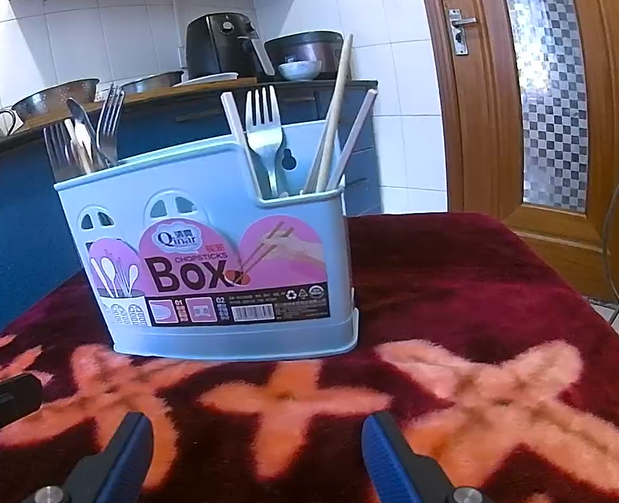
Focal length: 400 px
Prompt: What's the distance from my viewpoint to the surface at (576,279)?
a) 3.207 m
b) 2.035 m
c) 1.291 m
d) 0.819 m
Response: c

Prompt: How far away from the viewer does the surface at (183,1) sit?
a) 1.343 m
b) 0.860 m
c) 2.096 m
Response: a

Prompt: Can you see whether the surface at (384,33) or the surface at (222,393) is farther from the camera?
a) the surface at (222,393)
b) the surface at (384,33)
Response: b

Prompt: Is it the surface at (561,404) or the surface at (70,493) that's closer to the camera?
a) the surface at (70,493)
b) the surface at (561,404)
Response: a

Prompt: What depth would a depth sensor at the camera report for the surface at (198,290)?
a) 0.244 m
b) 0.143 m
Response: a

